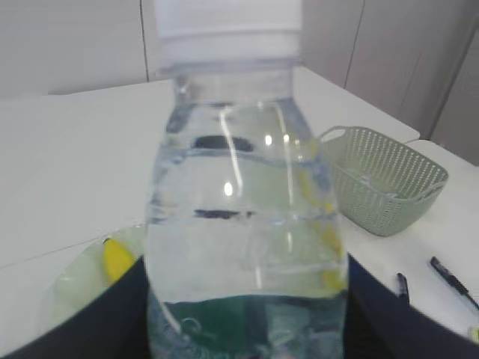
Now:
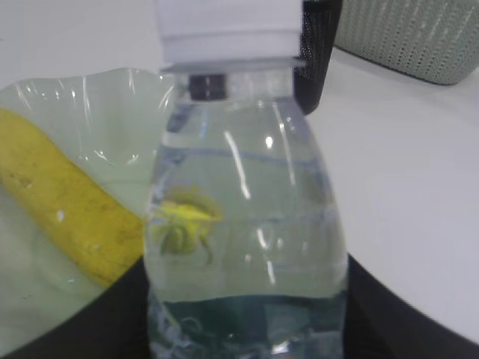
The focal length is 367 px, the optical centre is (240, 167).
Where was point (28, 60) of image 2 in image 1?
[131, 190]
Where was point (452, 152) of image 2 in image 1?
hidden
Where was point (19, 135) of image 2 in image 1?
[117, 254]
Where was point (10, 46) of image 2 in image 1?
[123, 178]
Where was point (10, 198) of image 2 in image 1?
[108, 281]
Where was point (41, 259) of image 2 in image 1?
hidden
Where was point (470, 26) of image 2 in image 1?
[383, 207]
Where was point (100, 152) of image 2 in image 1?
hidden
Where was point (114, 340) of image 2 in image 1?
on the gripper
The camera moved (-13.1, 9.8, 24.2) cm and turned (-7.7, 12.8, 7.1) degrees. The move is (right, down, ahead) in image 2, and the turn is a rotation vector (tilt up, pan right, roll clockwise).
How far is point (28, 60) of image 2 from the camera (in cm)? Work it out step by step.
Match in image 1: (131, 190)
Lens distortion: small
With the camera's turn undone = (131, 190) rotated by (7.7, -12.8, -7.1) degrees = (35, 160)
Parallax in y = 160 − 60 = 100 px
Pixels from centre = 160 − 167 = -7 px
Depth = (focal length × move down − pixels from centre × move ahead) / parallax = (367 × 9.8 − (-7) × 24.2) / 100 = (3596.6 − (-169.4)) / 100 = 3766 / 100 = 37.7 cm
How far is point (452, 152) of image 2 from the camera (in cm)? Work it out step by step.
Match in image 1: hidden, so can't triangulate
Depth ≈ 32.3 cm
